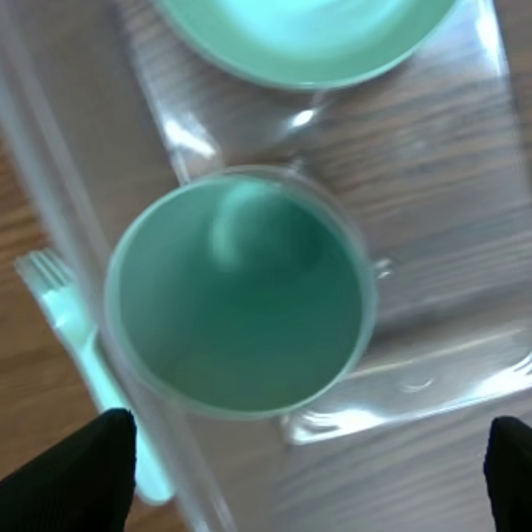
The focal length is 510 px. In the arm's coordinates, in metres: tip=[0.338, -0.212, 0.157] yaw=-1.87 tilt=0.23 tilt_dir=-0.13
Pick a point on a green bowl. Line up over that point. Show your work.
Green bowl: pixel (301, 30)
Spot straight below the gripper: (325, 246)
Offset right in the image ~ -0.012 m
Offset up in the image ~ 0.097 m
Image right, in the arm's axes = (cos(yaw), sin(yaw)) = (cos(-1.87), sin(-1.87)) = (-0.295, -0.956)
Image up, in the arm's axes = (-sin(yaw), cos(yaw)) = (0.956, -0.295)
Move = offset right * image right + offset up * image up = -0.012 * (-0.295, -0.956) + 0.097 * (0.956, -0.295) = (0.096, -0.017) m
New position = tip + move = (0.338, -0.212) + (0.096, -0.017) = (0.434, -0.229) m
Distance to move = sqrt(0.096**2 + (-0.017)**2) = 0.097 m
Lined up before the move (within 0.02 m)? 0.097 >= 0.02, so no
